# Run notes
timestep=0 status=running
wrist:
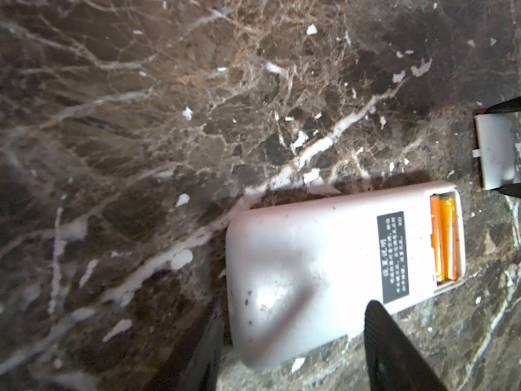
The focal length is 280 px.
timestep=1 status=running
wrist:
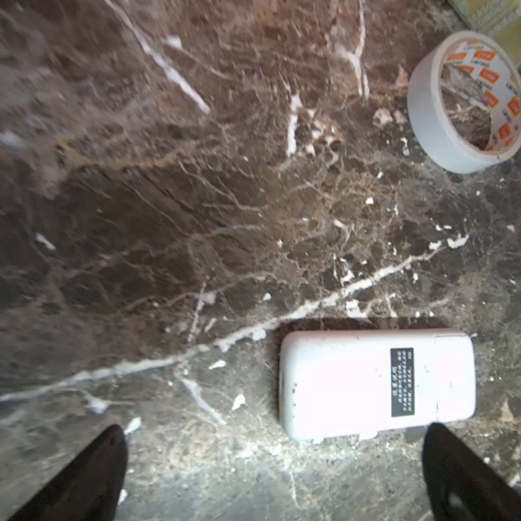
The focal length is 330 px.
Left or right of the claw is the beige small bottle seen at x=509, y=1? Right.
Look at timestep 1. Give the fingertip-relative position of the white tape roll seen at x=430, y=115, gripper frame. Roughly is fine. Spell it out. Right: eleven centimetres, then up: six centimetres, then forward: eighteen centimetres.
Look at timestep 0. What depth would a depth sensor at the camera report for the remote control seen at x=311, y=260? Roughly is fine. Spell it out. Eleven centimetres.
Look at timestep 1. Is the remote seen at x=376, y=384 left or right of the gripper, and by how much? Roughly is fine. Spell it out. Right: six centimetres.
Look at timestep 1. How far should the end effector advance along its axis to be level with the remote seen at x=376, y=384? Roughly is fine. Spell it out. Eight centimetres.
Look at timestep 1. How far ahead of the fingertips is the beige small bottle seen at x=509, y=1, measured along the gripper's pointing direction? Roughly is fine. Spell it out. Twenty-three centimetres.
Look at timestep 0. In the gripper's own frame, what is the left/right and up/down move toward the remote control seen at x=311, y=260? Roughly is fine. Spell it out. Right: one centimetre, then up: zero centimetres.
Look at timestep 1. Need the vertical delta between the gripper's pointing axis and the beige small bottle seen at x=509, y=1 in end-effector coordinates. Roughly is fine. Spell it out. Up: thirteen centimetres.
